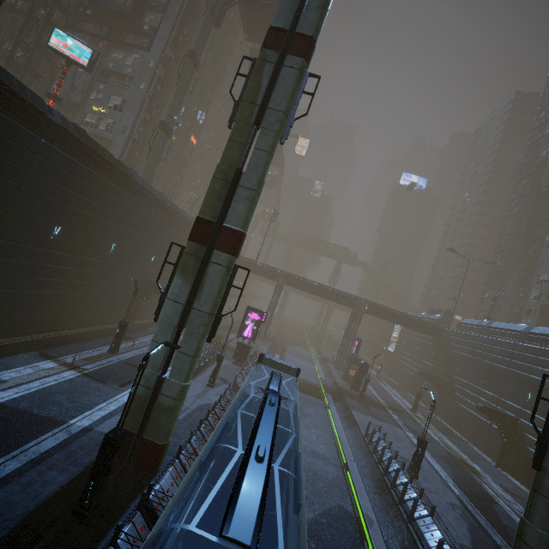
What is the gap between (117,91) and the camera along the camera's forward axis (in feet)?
112

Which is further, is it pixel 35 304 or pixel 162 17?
pixel 162 17

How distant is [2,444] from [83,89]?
40409 mm

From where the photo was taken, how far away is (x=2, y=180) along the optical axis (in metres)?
14.0

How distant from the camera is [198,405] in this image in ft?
56.7

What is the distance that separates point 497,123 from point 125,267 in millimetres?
103047

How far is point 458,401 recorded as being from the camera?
34.5 metres

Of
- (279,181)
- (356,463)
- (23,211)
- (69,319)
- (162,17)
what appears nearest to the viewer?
(23,211)

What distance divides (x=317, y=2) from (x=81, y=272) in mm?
22180

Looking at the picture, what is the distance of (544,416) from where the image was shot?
2364 centimetres

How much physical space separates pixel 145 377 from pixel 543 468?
1527 cm

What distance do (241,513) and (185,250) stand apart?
361 inches

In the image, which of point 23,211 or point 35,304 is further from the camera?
point 35,304

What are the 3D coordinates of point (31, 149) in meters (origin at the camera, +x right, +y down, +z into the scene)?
(-13.14, -6.74, 14.83)

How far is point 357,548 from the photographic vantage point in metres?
12.1

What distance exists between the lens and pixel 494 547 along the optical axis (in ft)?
45.2

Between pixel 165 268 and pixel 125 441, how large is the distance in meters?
25.0

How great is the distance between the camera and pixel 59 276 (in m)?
19.2

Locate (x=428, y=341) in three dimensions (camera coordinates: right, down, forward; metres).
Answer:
(25.94, 11.35, 46.25)

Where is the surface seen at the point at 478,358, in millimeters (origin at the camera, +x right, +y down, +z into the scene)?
(24771, 10273, 33375)

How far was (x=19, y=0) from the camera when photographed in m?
36.7

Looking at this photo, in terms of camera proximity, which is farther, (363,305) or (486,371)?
(363,305)

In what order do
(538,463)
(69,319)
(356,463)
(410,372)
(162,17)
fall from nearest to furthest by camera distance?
(538,463) < (356,463) < (69,319) < (162,17) < (410,372)
